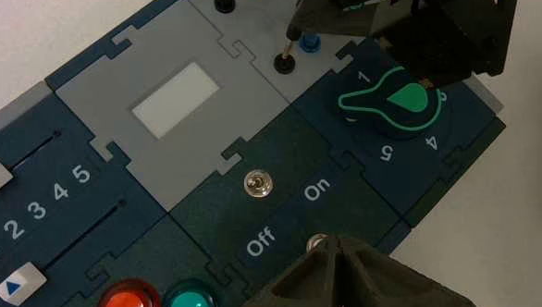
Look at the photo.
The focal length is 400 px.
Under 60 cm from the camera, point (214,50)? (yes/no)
Yes
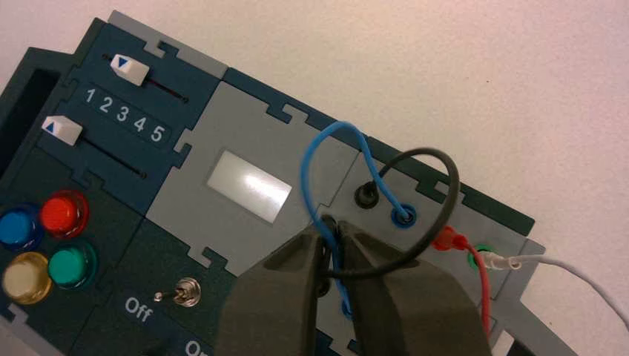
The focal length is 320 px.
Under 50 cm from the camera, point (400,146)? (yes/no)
Yes
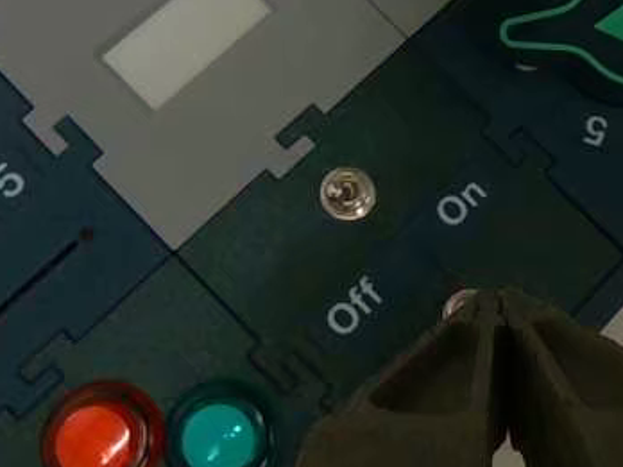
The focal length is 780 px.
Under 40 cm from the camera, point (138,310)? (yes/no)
Yes
